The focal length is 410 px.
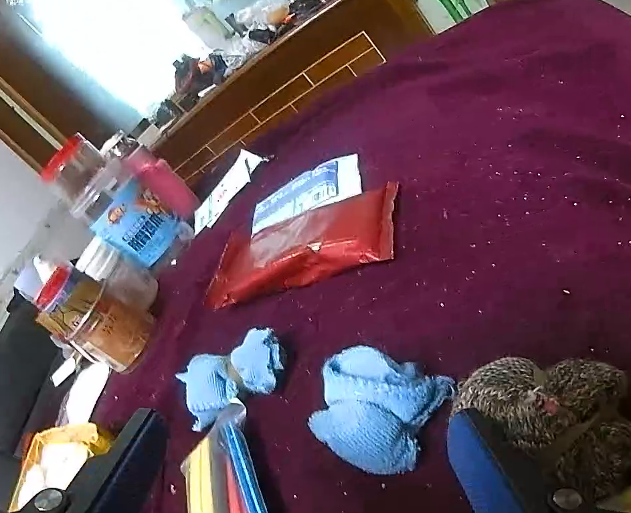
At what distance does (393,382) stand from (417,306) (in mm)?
69

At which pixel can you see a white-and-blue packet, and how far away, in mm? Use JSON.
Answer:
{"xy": [310, 191], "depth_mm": 372}

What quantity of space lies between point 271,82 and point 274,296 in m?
0.924

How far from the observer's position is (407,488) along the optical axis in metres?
0.153

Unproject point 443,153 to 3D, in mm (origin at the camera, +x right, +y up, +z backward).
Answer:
(100, 83, -306)

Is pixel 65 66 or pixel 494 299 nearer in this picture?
pixel 494 299

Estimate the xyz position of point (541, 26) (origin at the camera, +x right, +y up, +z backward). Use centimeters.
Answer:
(23.2, 24.6, -33.3)

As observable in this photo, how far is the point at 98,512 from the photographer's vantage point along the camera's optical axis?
0.201ft

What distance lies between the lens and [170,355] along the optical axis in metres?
0.375

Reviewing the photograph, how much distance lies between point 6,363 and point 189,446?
4.381ft

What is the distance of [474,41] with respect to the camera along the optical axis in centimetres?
39.6

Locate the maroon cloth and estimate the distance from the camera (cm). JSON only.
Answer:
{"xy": [610, 183], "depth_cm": 18.1}

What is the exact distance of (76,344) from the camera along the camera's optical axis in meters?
0.390

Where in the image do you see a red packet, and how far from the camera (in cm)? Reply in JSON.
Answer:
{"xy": [302, 250], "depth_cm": 29.2}

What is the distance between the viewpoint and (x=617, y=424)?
0.288ft

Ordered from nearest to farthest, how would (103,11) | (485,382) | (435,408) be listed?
(485,382) < (435,408) < (103,11)

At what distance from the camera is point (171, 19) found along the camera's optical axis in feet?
3.808

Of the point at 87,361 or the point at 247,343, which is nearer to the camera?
the point at 247,343

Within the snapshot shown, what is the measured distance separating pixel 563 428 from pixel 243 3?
1328mm

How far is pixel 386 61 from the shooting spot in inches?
19.74
